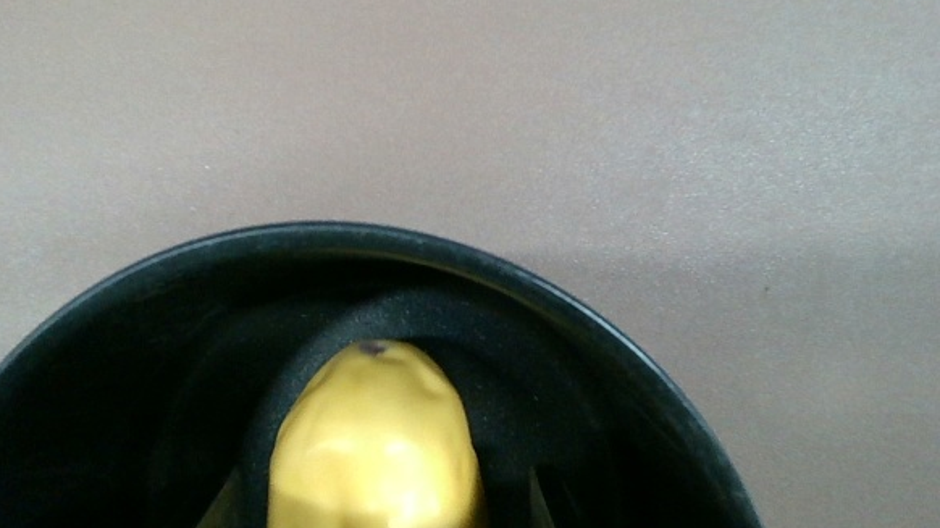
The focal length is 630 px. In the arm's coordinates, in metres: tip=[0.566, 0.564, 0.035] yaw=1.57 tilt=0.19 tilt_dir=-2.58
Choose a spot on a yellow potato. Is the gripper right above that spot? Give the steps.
Yellow potato: pixel (378, 491)
Spot straight below the gripper: (385, 488)
Offset right in the picture ≈ 0.002 m
Offset up in the picture ≈ 0.007 m
Picture right, in the arm's axes = (cos(yaw), sin(yaw)) = (cos(1.57), sin(1.57)) = (0.001, 1.000)
Picture up, in the arm's axes = (-sin(yaw), cos(yaw)) = (-1.000, 0.001)
Move = offset right × picture right + offset up × picture up = 0.002 × (0.001, 1.000) + 0.007 × (-1.000, 0.001) = (-0.007, 0.002) m
New position = tip + move = (0.566, 0.564) + (-0.007, 0.002) = (0.559, 0.566) m
Distance to move = √((-0.007)² + 0.002²) = 0.007 m
Lined up (within 0.02 m)? 0.007 < 0.02, so yes
